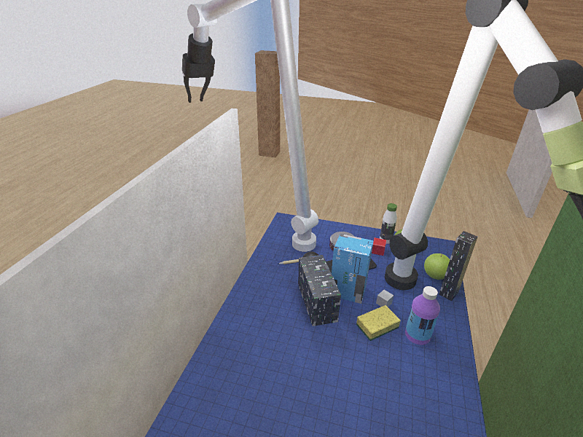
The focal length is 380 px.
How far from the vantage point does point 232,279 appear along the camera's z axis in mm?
1442

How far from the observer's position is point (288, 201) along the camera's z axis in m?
2.909

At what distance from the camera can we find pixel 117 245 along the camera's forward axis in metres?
0.759

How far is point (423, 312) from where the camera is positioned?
0.847m

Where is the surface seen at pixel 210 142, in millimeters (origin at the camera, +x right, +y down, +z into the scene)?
(-234, -219, 1080)

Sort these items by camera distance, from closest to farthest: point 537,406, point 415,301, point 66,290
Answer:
point 66,290, point 415,301, point 537,406

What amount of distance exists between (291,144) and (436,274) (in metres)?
0.548

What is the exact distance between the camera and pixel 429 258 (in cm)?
107.9

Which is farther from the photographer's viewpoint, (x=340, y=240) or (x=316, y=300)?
(x=340, y=240)

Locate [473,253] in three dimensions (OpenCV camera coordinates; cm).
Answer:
(115.7, 22.5, 238.7)

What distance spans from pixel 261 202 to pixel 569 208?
6.851 ft

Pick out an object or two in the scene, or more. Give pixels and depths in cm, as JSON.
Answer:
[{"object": "block", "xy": [379, 246], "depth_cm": 116.8}, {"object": "bottle", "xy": [423, 317], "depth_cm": 85.2}, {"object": "box", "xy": [458, 265], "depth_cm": 96.3}, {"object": "sponge", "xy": [377, 323], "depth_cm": 91.7}]

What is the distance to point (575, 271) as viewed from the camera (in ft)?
3.231

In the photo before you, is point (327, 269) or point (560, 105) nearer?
point (560, 105)

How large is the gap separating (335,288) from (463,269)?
34.5cm

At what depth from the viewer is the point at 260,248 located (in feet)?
3.956

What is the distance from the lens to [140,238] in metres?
0.829

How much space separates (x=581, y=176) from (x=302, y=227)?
28.02 inches
